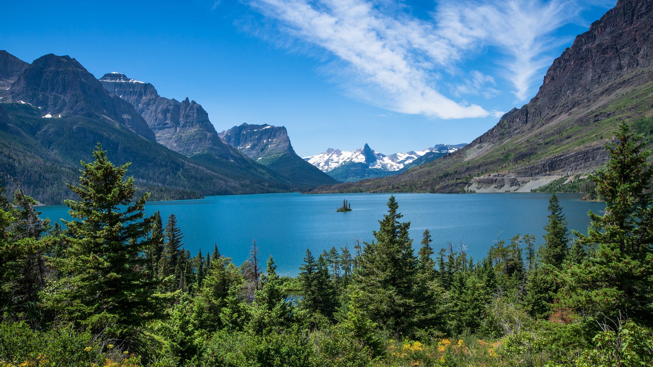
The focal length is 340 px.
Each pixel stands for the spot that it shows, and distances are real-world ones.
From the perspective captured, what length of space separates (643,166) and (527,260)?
63506 millimetres

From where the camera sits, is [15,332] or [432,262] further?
[432,262]

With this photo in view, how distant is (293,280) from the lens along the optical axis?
46.4 metres

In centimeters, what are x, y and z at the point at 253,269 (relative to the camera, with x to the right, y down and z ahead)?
(-1216, 1461, 6053)

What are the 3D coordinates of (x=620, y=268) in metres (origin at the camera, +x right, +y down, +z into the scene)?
(11.68, 3.35, 13.05)

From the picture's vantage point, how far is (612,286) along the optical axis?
13667 millimetres

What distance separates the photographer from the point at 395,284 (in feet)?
81.2

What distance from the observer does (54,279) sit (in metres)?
26.2

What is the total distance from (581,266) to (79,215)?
74.0 ft

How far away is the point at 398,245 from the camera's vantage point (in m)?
24.5

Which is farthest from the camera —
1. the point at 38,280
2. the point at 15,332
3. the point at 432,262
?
the point at 432,262

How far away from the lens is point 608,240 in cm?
1377

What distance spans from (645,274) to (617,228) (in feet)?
6.67

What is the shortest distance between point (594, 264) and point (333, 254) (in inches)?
2033

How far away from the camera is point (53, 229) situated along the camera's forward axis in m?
35.3

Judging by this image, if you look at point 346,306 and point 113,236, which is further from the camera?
point 346,306

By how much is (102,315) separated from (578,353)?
18.2 meters

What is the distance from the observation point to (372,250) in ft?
122

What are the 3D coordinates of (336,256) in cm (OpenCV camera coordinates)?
(225, 1339, 6420)

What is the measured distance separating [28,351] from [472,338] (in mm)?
20417

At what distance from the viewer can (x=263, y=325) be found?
23.4m

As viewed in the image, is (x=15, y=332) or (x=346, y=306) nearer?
(x=15, y=332)

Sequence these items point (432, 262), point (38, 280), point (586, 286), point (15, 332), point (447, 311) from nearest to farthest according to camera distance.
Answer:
point (15, 332)
point (586, 286)
point (38, 280)
point (447, 311)
point (432, 262)
